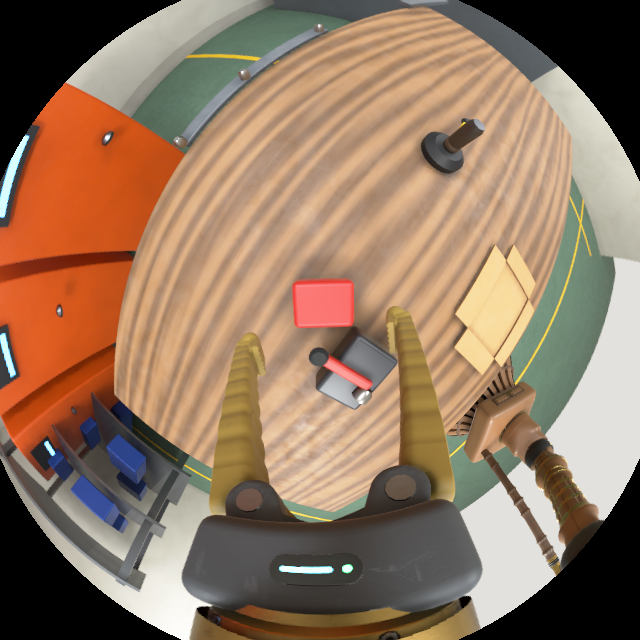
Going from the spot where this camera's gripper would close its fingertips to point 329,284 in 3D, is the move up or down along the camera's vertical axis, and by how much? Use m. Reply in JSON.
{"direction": "up", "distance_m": 0.068}

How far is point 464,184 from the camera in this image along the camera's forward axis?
285mm

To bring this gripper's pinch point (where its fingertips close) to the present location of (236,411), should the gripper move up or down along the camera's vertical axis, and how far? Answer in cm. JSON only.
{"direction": "down", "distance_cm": 3.2}

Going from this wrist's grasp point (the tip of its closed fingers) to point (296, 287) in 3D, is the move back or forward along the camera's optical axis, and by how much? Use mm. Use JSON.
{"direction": "forward", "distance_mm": 60}

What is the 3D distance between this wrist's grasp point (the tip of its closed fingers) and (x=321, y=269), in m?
0.14

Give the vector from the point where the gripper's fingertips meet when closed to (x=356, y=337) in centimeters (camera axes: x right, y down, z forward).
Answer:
(5.0, 0.8, 7.6)

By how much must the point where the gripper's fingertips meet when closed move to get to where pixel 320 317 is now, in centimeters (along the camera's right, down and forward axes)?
(-0.3, -2.2, 7.2)

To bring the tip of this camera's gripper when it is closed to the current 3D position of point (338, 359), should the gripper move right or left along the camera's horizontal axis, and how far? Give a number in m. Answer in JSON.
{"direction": "right", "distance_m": 0.024}

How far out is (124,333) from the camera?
0.36 m

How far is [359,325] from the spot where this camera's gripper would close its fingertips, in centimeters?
14.3

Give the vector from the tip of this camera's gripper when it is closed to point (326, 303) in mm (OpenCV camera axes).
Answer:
(5, -42, 66)

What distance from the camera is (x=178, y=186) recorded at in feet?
0.94

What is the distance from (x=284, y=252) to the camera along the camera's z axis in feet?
1.07

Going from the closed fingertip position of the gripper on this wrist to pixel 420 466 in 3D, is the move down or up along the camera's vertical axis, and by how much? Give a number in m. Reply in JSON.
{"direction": "down", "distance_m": 0.029}

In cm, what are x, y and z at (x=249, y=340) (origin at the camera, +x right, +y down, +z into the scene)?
(-7.4, 2.2, 21.2)

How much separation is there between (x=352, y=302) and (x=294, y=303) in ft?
0.28

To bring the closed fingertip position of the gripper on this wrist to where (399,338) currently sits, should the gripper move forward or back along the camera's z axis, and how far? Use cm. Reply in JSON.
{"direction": "back", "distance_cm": 7.7}

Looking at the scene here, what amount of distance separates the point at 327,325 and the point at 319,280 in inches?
2.63

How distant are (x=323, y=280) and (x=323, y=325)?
0.216 feet

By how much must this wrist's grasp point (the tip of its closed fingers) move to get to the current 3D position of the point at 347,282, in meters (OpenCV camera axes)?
(0.035, -0.071, 0.060)
